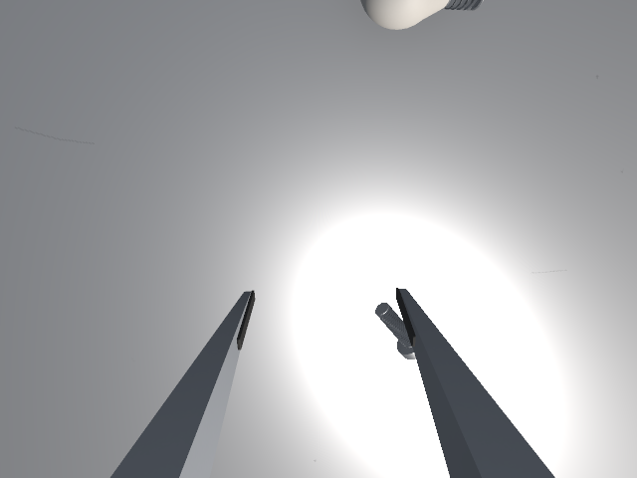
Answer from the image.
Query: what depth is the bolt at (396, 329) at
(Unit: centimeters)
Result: 19.4 centimeters
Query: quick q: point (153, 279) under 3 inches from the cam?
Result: no
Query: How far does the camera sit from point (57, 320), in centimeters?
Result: 16.7 centimeters
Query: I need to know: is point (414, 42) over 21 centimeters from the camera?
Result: no
